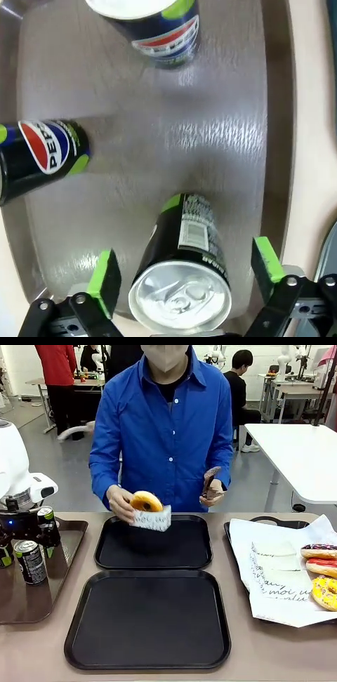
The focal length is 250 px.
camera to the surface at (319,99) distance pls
193mm
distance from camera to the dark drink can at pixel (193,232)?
145mm
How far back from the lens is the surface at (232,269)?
234mm
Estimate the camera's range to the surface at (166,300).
114mm
